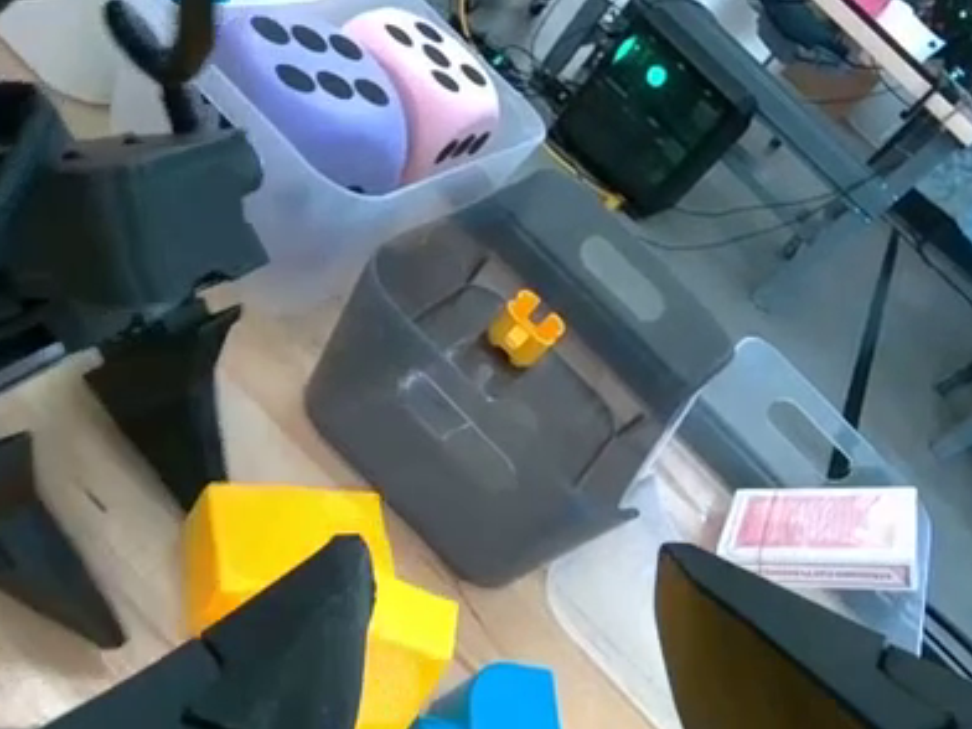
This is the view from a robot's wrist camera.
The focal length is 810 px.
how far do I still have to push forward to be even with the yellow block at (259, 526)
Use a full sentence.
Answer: In the gripper's forward direction, the gap from the tips to the yellow block at (259, 526) measures 10.9 cm.
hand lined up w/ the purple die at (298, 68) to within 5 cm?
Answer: no
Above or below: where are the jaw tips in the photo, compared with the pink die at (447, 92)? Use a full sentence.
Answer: In the photo, the jaw tips are below the pink die at (447, 92).
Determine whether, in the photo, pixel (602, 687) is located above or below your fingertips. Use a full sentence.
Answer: In the photo, pixel (602, 687) is below the fingertips.
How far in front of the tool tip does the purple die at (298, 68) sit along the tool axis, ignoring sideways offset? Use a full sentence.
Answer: The fingertips would draw even with the purple die at (298, 68) after a forward move of 26.3 cm.
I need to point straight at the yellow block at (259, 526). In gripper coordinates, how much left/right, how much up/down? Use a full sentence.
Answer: Aligning the claw with the yellow block at (259, 526) in the gripper's frame takes 6.2 cm left and 4.9 cm down.
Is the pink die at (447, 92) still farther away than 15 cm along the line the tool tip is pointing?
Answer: yes
